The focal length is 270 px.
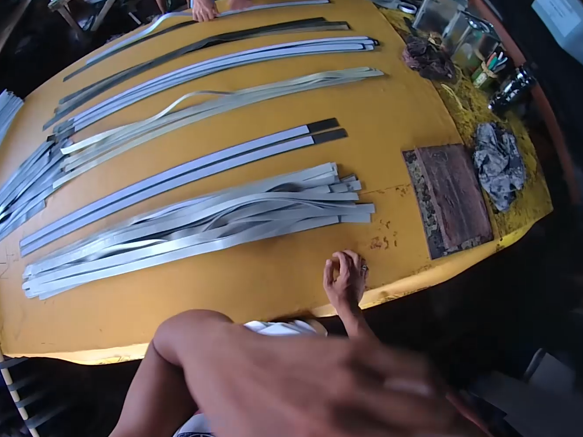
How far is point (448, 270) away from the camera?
0.63 metres

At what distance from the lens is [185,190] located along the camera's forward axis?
63.9 cm

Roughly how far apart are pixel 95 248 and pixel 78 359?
41.0 centimetres

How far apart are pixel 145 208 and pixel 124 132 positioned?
0.26 metres

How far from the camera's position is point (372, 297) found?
2.114 ft

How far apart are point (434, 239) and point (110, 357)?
0.98m

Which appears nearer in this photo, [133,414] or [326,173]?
[133,414]

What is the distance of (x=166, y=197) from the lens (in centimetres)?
62.7

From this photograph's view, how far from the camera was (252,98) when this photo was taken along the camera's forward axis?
0.68 meters

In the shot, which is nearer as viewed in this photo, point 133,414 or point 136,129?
point 133,414

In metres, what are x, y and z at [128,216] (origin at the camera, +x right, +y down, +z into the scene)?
(-0.429, -0.012, 0.616)

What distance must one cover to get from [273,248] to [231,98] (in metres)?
0.42

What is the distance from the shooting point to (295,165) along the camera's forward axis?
2.204 feet

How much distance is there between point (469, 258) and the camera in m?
0.64

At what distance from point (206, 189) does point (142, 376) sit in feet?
1.60

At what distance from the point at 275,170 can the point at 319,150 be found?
0.12 m

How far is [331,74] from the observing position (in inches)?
27.60

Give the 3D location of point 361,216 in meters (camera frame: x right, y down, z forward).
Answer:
(0.172, -0.007, 0.647)

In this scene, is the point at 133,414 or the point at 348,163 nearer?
the point at 133,414

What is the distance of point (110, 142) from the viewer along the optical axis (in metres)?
0.65

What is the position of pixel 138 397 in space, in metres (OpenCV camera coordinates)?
(-0.157, 0.184, 0.199)
